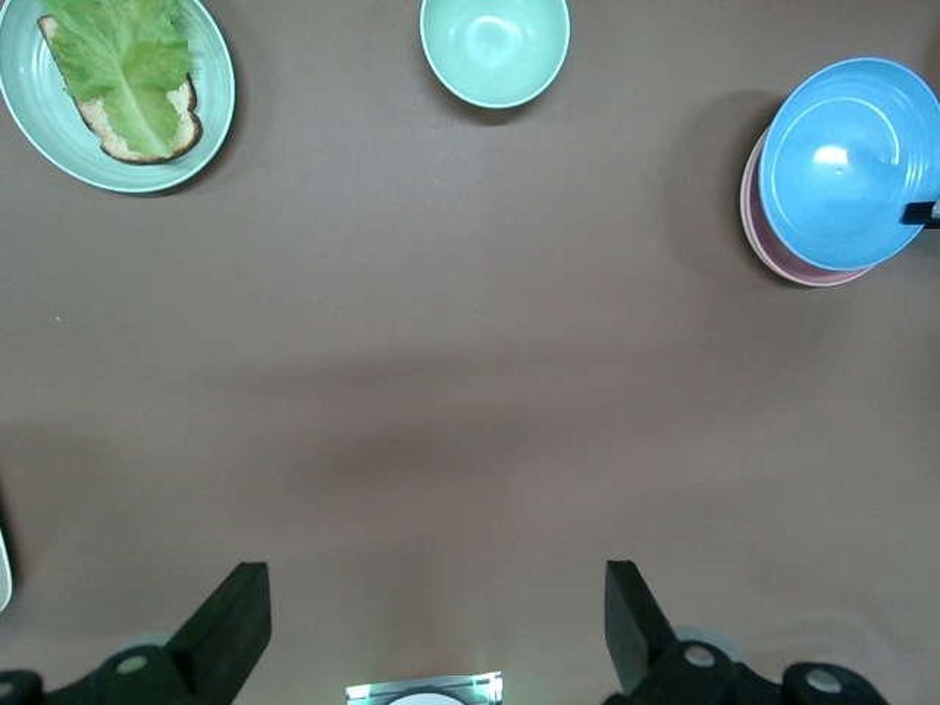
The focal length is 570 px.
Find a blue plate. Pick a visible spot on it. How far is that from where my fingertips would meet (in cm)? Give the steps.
Where the fingertips would meet: at (438, 574), depth ≈ 16.4 cm
Blue plate: at (849, 154), depth ≈ 61.4 cm
Ahead = object depth - fingertip depth = 61.4 - 16.4 = 45.0 cm
Right of the fingertips ≈ 41.8 cm
Down from the fingertips ≈ -28.4 cm
Straight-line distance = √(ahead² + right² + down²) = √(45.0² + 41.8² + (-28.4)²) = 67.7 cm
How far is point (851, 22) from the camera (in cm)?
59.1
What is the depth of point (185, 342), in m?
0.590
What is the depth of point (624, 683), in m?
0.125
